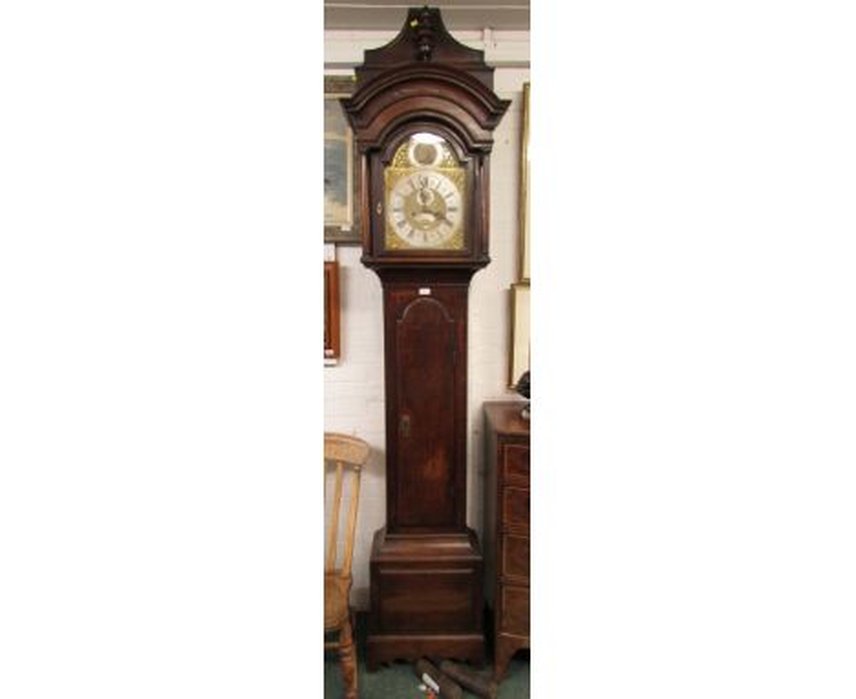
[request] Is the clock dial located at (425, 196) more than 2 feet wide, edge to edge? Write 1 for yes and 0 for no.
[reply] 0
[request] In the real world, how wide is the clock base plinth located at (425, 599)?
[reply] 1.5 feet.
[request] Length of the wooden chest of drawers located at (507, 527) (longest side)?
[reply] 3.1 feet.
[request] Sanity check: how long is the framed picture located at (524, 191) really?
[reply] 2.6 feet.
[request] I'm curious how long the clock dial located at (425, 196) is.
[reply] 1.3 feet.
